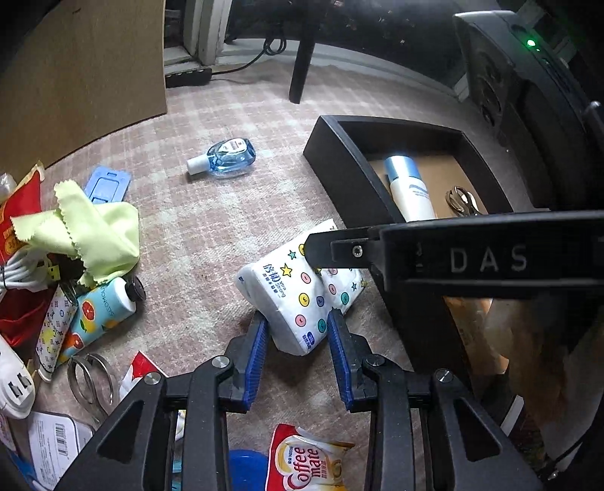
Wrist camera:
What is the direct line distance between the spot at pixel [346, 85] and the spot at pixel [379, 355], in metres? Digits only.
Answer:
0.378
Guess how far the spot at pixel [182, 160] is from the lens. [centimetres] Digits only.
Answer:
16.7
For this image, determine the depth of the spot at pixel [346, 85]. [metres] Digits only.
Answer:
0.294
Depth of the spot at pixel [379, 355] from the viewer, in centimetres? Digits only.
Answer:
7.8
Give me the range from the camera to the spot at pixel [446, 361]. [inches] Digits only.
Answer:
5.3
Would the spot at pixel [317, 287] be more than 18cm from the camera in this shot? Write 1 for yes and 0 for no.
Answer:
0
